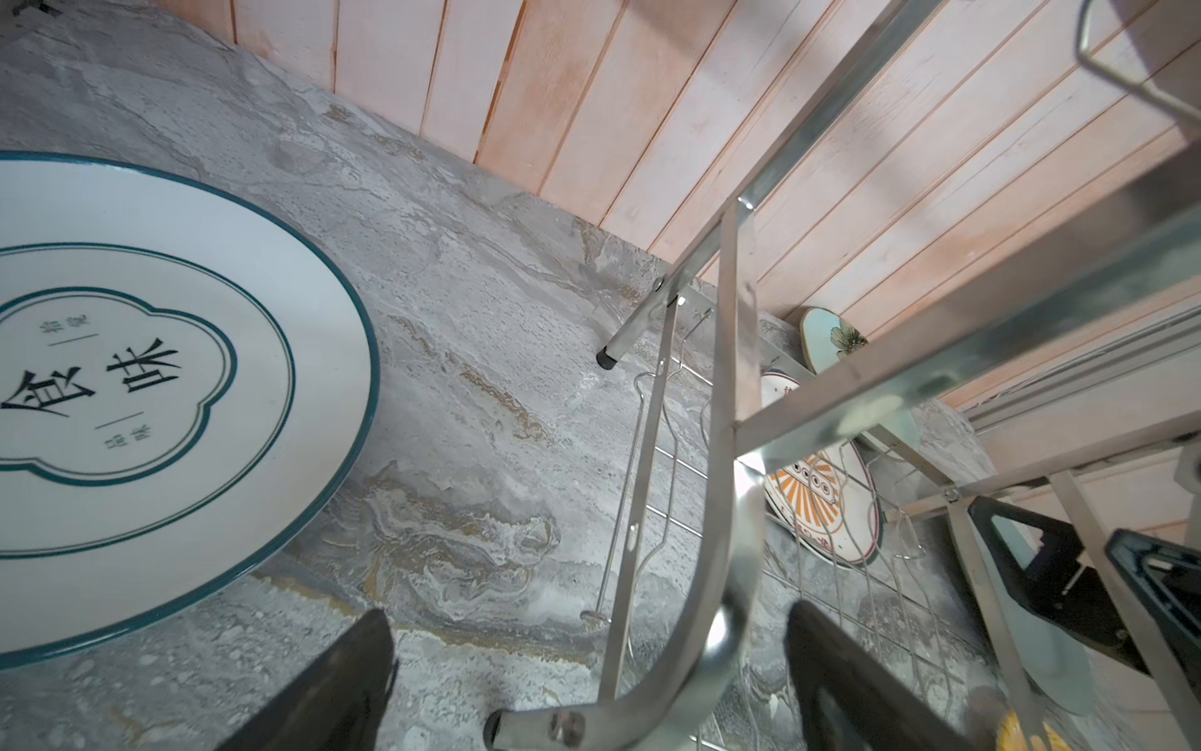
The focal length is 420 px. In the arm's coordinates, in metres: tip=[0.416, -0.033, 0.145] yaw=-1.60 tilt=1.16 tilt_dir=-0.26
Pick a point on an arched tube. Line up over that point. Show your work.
Arched tube: at (709, 624)
Spot straight below the gripper: (444, 676)
Offset right in the image ≈ 0.030 m
Offset up in the image ≈ 0.002 m
Image right, in the arm's axes = (cos(yaw), sin(yaw)) = (cos(-1.60), sin(-1.60)) = (-0.029, -1.000)
Image up, in the arm's axes = (-sin(yaw), cos(yaw)) = (1.000, -0.029)
Move = offset right × image right + offset up × image up = 0.030 × (-0.029, -1.000) + 0.002 × (1.000, -0.029) = (0.001, -0.030) m
Target = tip + move = (0.416, -0.033) + (0.001, -0.030) = (0.417, -0.063) m
Length of the move = √(0.001² + (-0.030)²) = 0.030 m
Lined up to begin with (within 0.02 m)? 0.030 ≥ 0.02, so no
